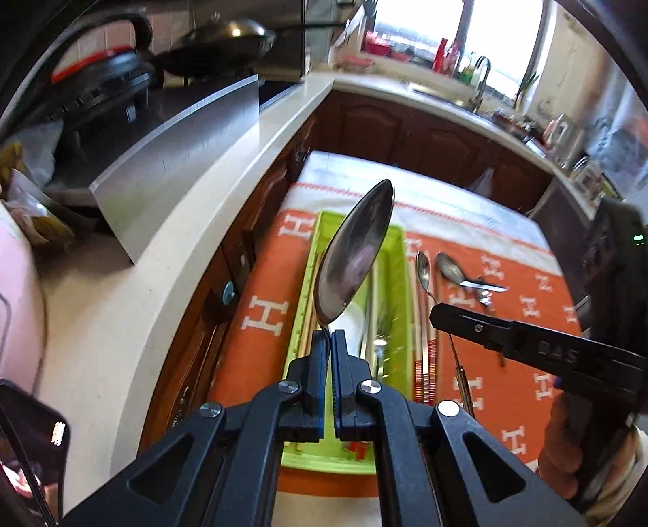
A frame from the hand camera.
**How far does the surface at (500, 268) lie from the point of view of this shot? Answer in inches.**
14.9 in

**How far does the surface at (375, 339) lie from the point of view of this shot? Answer in inches.**
10.4 in

**How far does the surface at (493, 429) lie from the point of view of this shot? Answer in inches.**
8.5 in

**How far does the surface at (487, 283) lie from the point of view of this shot? Answer in inches.**
13.7 in

**How far does the surface at (159, 256) lie from the point of view of this shot? Answer in inches.**
7.6 in

**How far does the surface at (134, 144) lie from the point of view of this shot? Answer in inches.**
5.6 in

**Estimate the real-world distance between the surface at (159, 256) and the surface at (487, 283). Answer in inches.**
17.7 in

**What distance is there between the surface at (391, 412) and the surface at (134, 144)? Answer in inches.**
9.7 in

